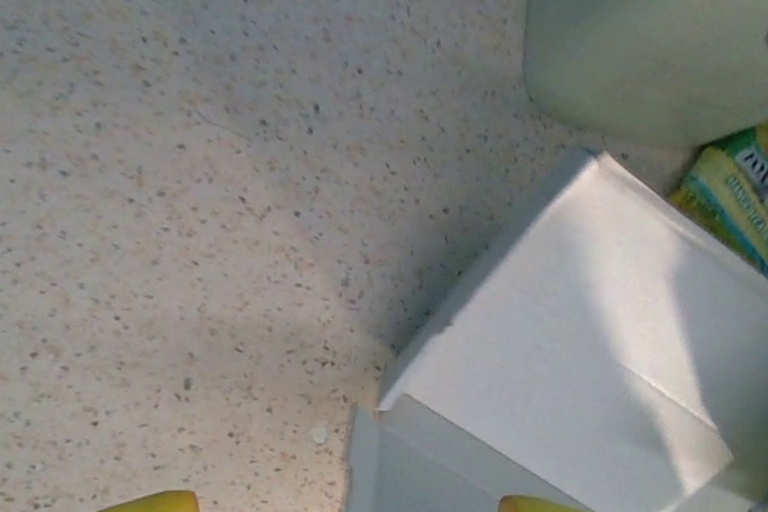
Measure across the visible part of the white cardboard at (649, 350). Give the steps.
Physical size ≈ 13.6 cm
Edge pixels: (548, 482), (727, 250)
Size in the image = √((727 − 548)² + (482 − 250)²) = 293 px
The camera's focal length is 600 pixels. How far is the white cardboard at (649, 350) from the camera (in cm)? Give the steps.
Distance = focal length × physical size / size in the image = 600 × 13.6 / 293 = 27.8 cm
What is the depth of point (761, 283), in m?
0.234
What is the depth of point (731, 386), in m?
0.258
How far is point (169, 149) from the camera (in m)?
0.269
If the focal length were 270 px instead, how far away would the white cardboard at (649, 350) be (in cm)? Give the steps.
Distance = focal length × physical size / size in the image = 270 × 13.6 / 293 = 12.5 cm
